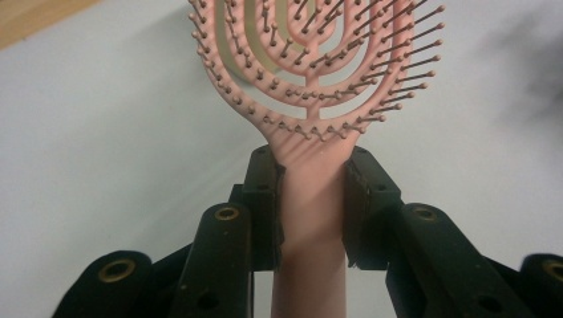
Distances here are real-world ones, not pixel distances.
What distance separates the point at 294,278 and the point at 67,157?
23.4cm

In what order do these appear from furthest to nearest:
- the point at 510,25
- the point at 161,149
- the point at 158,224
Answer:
the point at 510,25 → the point at 161,149 → the point at 158,224

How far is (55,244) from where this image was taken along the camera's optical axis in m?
0.211

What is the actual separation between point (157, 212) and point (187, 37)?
7.00 inches

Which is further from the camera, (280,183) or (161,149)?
(161,149)

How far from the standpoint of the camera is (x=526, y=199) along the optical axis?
0.248m

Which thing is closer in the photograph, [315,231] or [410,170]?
[315,231]

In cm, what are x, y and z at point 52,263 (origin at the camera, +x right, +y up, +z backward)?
(-16.5, -7.6, -20.6)

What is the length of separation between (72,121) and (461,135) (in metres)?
0.351

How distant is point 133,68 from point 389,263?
0.283m

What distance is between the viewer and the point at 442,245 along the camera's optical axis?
60 millimetres

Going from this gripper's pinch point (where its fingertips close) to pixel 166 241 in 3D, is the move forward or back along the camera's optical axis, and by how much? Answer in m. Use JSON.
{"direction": "forward", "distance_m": 0.104}

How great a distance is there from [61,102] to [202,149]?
0.443ft

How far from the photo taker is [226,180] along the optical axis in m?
0.237

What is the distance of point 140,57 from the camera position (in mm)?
278

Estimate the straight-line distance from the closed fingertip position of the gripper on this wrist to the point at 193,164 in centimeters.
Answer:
15.3

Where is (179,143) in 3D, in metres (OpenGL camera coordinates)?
(-0.086, 0.013, -0.247)

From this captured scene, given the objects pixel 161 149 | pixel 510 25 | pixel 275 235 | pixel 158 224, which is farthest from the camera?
pixel 510 25

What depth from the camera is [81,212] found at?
221 millimetres

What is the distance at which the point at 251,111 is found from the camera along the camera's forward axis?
87 mm

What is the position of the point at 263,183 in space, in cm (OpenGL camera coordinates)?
(-0.5, -0.7, -8.1)

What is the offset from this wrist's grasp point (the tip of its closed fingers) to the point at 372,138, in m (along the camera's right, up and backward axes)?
(0.073, 0.025, -0.148)

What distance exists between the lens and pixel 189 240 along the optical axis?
218 millimetres

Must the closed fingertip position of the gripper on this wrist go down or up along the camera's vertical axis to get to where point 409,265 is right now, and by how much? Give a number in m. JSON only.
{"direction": "down", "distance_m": 0.017}

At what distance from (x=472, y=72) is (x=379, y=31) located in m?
0.279

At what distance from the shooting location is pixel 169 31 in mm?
292
